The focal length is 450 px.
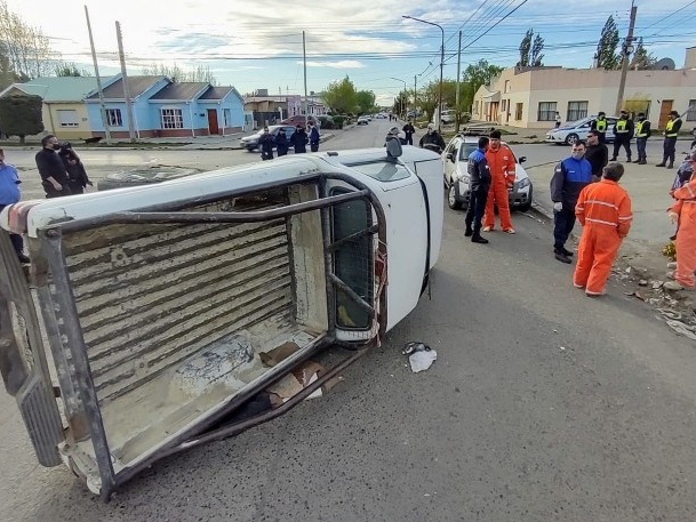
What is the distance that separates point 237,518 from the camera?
7.97ft

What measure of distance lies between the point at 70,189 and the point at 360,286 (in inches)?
272

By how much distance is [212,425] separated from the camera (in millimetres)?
2964

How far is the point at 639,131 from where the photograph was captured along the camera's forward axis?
14.8 metres

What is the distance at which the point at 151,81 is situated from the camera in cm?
3943

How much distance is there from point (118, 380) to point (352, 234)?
1.88m

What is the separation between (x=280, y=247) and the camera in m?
3.88

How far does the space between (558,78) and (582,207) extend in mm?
36953

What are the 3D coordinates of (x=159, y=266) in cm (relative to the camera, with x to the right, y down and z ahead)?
(-120, 4, 298)

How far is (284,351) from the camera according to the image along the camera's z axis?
3706 mm

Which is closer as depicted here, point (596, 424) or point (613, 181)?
point (596, 424)

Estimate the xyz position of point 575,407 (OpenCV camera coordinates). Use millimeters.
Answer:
(1659, 1065, 3220)

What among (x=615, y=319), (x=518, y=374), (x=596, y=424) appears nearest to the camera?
(x=596, y=424)

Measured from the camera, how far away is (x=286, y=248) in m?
3.93

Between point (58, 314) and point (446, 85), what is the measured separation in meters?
74.2

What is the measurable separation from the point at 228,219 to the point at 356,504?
170cm

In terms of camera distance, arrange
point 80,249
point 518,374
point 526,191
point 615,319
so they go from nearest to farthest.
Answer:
point 80,249, point 518,374, point 615,319, point 526,191

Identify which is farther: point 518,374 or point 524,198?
point 524,198

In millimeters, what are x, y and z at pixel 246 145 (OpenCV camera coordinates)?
(-5859, -6710, 26773)

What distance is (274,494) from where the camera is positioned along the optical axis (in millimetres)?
2573

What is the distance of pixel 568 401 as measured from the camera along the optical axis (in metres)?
3.29

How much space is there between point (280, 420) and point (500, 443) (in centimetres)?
149
